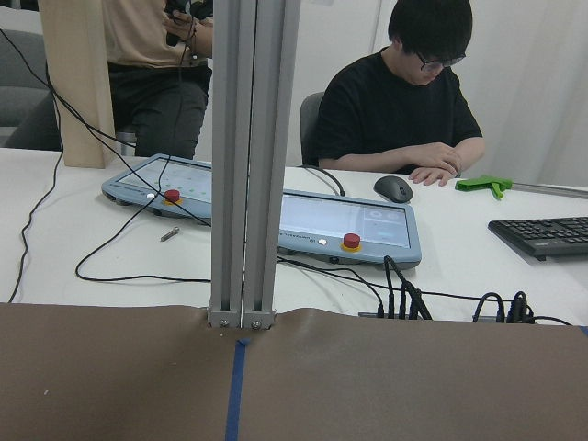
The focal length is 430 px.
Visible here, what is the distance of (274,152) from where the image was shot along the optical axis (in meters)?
0.356

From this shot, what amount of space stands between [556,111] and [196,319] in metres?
2.287

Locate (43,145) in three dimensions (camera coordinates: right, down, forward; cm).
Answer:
(-69.9, -21.4, 118.9)

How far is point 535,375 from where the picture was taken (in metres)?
0.433

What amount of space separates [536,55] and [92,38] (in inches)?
86.34

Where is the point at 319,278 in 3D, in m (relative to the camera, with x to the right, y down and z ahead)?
(0.043, 0.096, 0.722)

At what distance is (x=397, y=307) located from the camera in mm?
642

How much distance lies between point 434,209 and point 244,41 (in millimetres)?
784

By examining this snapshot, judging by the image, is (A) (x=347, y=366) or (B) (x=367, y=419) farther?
(A) (x=347, y=366)

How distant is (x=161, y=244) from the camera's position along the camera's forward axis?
767 mm

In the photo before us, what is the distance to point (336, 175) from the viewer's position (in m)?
1.130

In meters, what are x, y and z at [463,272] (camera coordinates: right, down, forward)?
(0.310, 0.092, 0.780)

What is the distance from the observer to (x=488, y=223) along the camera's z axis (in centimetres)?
95.7

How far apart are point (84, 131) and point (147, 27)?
497 millimetres

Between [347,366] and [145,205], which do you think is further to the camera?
[145,205]

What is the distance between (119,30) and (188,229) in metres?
0.811

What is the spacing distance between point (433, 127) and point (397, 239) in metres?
0.601

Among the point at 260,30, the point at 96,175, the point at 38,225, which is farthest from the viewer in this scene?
the point at 96,175

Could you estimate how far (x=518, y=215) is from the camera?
39.78 inches

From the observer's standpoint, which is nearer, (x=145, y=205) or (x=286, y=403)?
(x=286, y=403)

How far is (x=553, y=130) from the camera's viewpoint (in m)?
2.173

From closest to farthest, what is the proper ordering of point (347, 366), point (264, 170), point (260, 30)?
point (260, 30) < point (264, 170) < point (347, 366)

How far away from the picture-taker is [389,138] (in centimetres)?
124.9
